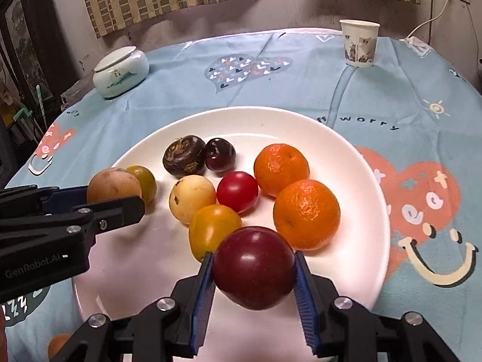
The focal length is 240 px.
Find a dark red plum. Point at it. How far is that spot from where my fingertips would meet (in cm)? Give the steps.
Where the fingertips would meet: pixel (257, 264), depth: about 12.9 cm
Dark red plum: pixel (254, 266), depth: about 9.5 cm
Ahead = object depth - fingertip depth = 9.5 - 12.9 = -3.4 cm
Right of the fingertips: about -0.1 cm
Down from the fingertips: about -0.9 cm
Total distance = sqrt(ahead^2 + right^2 + down^2) = sqrt((-3.4)^2 + (-0.1)^2 + (-0.9)^2) = 3.5 cm
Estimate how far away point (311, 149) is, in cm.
21.1
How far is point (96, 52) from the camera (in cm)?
104.2
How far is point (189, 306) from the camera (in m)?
0.08
